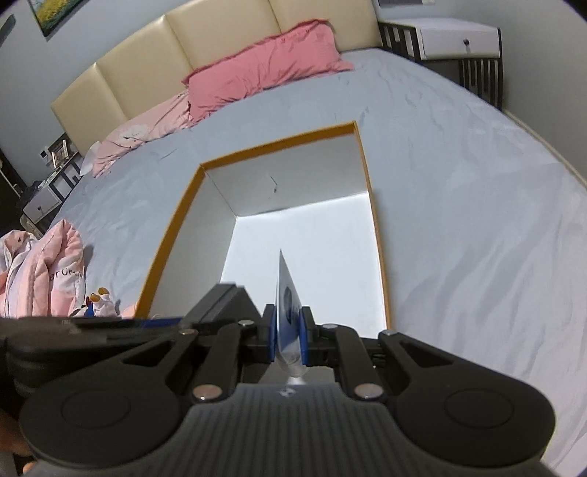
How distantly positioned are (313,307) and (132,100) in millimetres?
1486

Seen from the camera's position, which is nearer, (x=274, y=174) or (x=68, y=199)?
(x=274, y=174)

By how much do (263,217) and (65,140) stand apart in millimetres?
1816

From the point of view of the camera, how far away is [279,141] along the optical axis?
316 millimetres

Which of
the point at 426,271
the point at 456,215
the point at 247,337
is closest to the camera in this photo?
the point at 247,337

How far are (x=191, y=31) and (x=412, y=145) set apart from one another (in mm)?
1190

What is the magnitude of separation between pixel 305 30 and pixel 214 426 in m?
1.304

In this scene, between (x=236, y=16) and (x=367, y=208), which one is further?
(x=236, y=16)

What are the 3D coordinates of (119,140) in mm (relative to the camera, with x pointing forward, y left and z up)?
(1097, 851, 530)

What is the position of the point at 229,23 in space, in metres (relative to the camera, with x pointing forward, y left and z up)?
(0.928, 0.280, 1.030)

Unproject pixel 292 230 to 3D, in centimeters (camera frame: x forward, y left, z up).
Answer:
(37.4, -0.3, 2.2)

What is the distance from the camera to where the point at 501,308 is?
214 millimetres

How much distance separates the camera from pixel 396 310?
261 mm

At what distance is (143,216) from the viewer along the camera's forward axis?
586mm

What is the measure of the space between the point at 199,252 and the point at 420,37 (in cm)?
111.6

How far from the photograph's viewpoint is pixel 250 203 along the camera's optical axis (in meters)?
0.399

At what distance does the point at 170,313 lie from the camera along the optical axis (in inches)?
10.28

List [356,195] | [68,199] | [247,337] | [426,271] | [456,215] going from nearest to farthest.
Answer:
[247,337]
[426,271]
[456,215]
[356,195]
[68,199]

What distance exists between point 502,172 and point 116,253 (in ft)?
2.503

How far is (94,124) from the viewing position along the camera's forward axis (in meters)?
1.177

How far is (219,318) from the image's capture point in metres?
0.178

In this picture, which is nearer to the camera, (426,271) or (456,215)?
(426,271)

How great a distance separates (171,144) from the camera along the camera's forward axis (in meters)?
0.875
